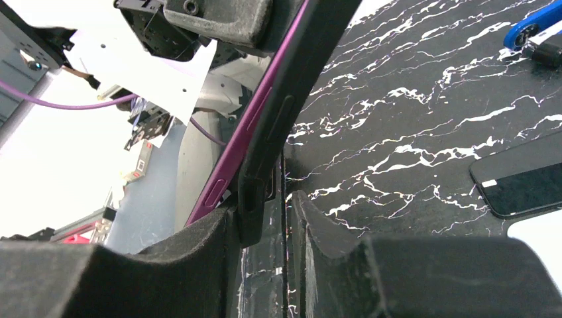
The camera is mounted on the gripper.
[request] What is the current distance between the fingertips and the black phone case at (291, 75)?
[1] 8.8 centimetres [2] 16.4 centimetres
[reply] 1
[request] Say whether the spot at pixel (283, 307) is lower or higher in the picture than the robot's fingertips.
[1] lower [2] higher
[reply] 1
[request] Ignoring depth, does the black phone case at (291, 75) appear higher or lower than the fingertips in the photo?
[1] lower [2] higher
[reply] 2
